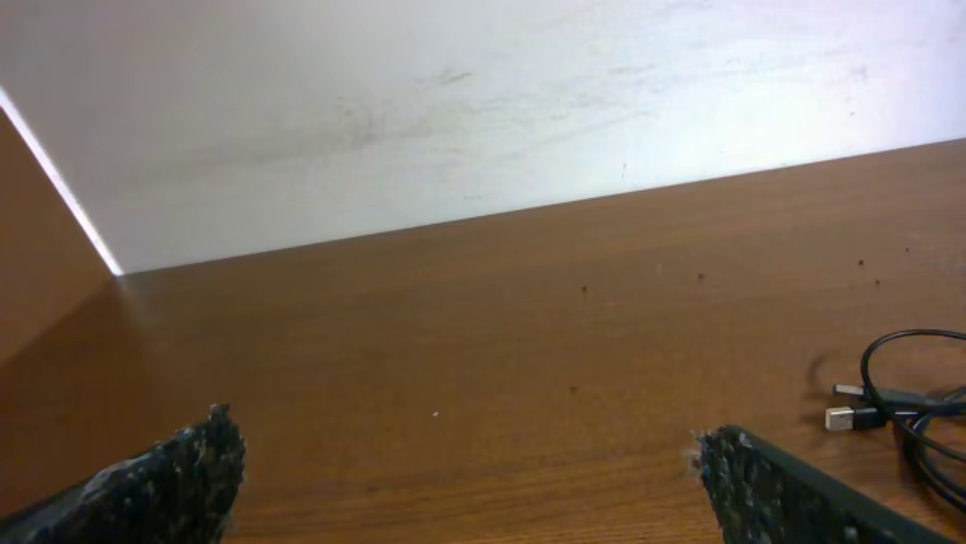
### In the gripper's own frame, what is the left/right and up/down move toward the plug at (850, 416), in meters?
right by 0.209 meters; down by 0.122 meters

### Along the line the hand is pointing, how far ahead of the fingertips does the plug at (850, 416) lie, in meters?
0.142 meters

